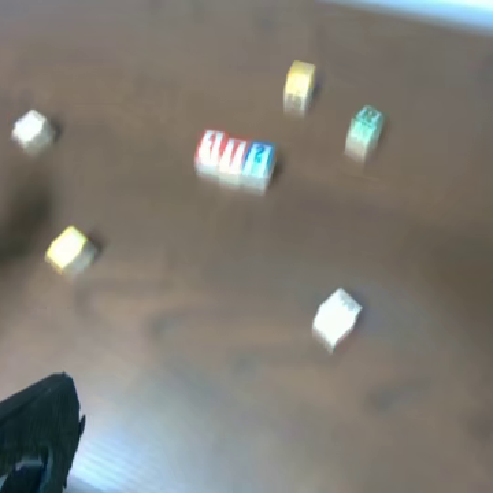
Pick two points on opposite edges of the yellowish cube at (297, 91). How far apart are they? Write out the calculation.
Physical size ≈ 6.2 cm
Opposite edges: (293, 113), (304, 64)
Apparent size = sqrt((304 - 293)^2 + (113 - 64)^2) = 50 px
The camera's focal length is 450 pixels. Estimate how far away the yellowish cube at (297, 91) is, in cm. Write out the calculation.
Depth = focal length * physical size / apparent size = 450 * 6.2 / 50 = 55.8 cm
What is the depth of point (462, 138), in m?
0.54
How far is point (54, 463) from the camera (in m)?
0.09
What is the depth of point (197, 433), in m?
0.42
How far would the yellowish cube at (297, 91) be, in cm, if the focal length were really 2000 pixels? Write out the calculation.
Depth = focal length * physical size / apparent size = 2000 * 6.2 / 50 = 248.0 cm
